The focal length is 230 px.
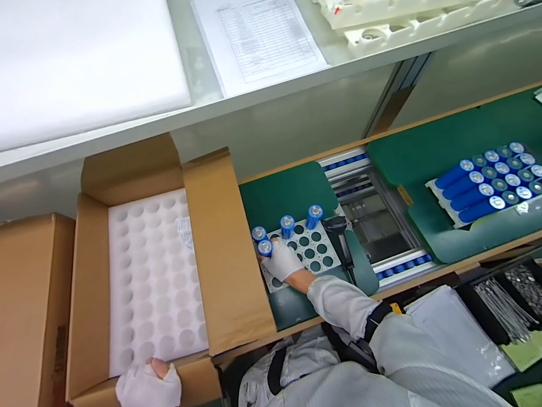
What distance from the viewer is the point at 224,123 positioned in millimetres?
1332

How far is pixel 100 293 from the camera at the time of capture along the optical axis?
604mm

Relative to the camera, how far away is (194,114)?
304 millimetres

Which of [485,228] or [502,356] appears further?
[485,228]

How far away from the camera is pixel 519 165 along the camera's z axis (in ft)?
2.213

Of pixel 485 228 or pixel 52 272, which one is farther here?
pixel 485 228

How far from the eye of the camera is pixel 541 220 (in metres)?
0.752

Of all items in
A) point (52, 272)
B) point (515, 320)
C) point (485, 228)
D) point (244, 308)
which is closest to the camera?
point (244, 308)

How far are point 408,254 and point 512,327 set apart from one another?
0.957ft

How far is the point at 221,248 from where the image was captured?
515mm

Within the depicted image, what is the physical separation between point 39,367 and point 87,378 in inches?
3.61

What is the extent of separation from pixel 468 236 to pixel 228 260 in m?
0.773

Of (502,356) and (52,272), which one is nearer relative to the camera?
(52,272)

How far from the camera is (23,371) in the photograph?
0.463m

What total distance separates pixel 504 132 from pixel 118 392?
164.4 cm

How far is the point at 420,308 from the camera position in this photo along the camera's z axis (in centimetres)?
69.7

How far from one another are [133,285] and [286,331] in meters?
0.476

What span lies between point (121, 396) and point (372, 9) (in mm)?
752

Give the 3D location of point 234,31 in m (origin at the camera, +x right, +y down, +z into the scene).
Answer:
(-0.056, -0.262, 0.350)

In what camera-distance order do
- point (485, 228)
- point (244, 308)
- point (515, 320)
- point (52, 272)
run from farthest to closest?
1. point (485, 228)
2. point (515, 320)
3. point (52, 272)
4. point (244, 308)

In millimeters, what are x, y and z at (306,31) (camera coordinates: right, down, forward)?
(53, -259, 346)

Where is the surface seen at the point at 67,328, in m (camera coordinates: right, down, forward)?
(-0.456, 0.281, 0.514)

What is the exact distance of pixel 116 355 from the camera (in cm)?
57.3
